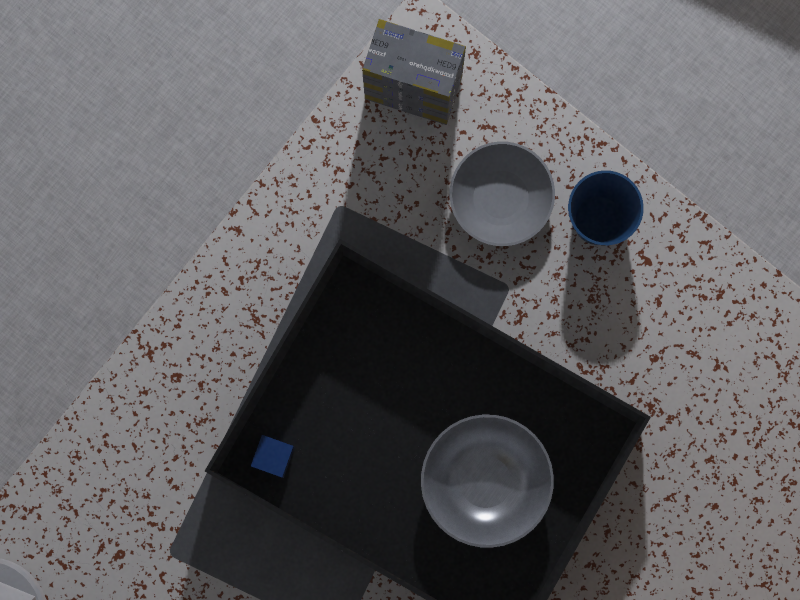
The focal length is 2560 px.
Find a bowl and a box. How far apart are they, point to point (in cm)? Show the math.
Bowl: at (487, 481), depth ≈ 294.9 cm
Box: at (413, 71), depth ≈ 280.9 cm
Difference across the image ≈ 46.8 cm
Depth difference = 294.9 - 280.9 = 14.0 cm
Distance = sqrt(difference across the image^2 + depth difference^2) = sqrt(46.8^2 + 14.0^2) = 48.8 cm
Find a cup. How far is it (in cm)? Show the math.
Pixel: (605, 208)
Edges: (568, 207), (643, 207)
Size in the image = 643 - 568 = 75 px
Real size ≈ 8.9 cm
Distance from the camera = focal length * real size / size in the image = 2560 * 8.9 / 75 = 303.8 cm
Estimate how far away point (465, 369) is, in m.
2.965
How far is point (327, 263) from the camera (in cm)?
285.9
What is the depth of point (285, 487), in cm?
295.2
